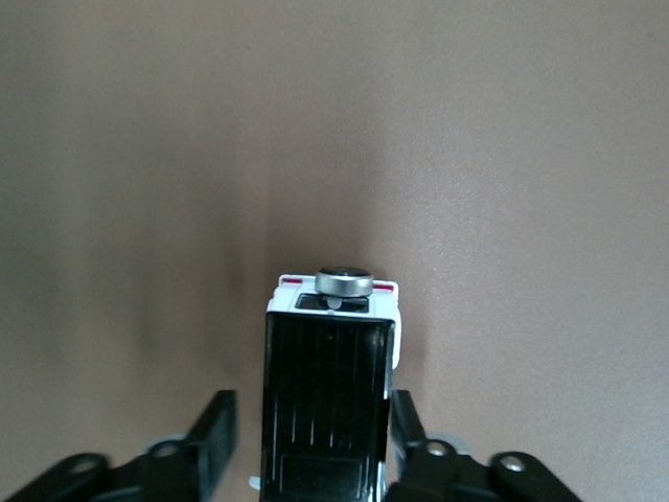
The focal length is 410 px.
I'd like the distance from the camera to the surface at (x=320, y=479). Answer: 5.3 inches
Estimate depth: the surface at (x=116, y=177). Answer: 7.1 inches
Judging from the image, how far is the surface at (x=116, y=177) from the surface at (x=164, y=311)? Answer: 2.5 inches
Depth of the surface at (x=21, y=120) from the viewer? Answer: 7.0 inches
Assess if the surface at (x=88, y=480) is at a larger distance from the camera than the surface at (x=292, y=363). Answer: no
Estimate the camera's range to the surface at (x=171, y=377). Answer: 7.4 inches
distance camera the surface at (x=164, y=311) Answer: 7.3 inches
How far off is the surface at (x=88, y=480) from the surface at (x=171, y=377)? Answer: 3.5 inches
